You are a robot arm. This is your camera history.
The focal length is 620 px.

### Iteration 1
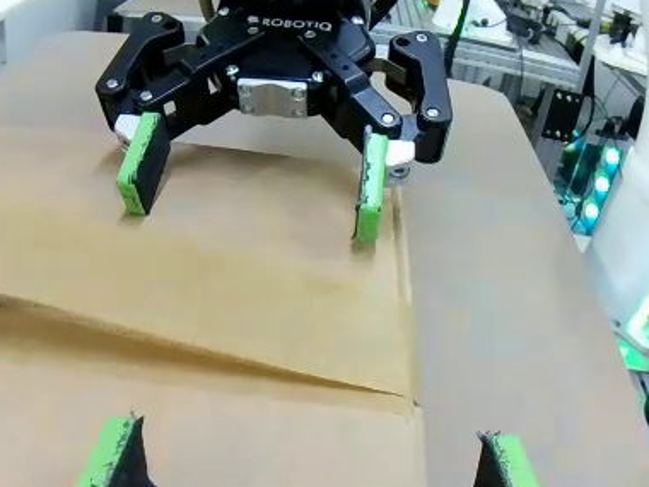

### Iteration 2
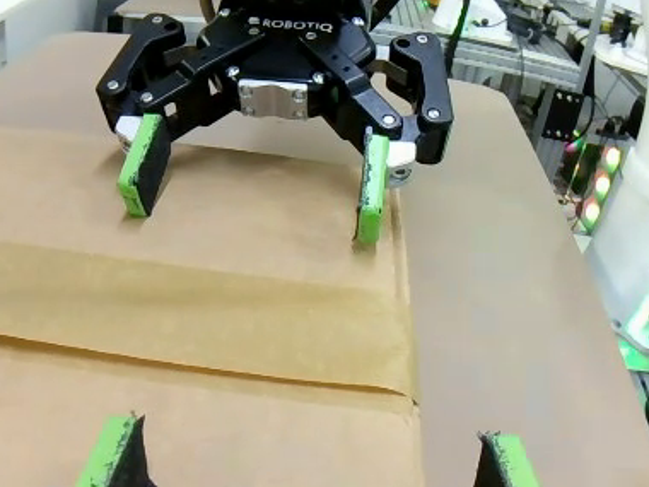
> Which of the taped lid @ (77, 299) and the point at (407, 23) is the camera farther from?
The point at (407, 23)
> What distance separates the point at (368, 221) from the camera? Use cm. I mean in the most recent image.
22.9 centimeters
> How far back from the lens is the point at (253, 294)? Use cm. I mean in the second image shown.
20.8 centimeters
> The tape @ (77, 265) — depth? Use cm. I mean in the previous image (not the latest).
20.4 centimeters
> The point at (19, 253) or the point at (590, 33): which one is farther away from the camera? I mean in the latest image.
The point at (590, 33)
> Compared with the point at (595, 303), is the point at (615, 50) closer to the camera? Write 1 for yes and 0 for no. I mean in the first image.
0
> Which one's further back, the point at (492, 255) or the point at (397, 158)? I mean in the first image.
The point at (492, 255)
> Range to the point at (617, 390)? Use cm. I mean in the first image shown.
34.5 centimeters
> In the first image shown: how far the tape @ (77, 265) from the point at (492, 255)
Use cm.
32.1 centimeters
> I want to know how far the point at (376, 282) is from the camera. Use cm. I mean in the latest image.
22.2 centimeters
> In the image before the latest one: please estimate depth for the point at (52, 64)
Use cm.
66.0 centimeters
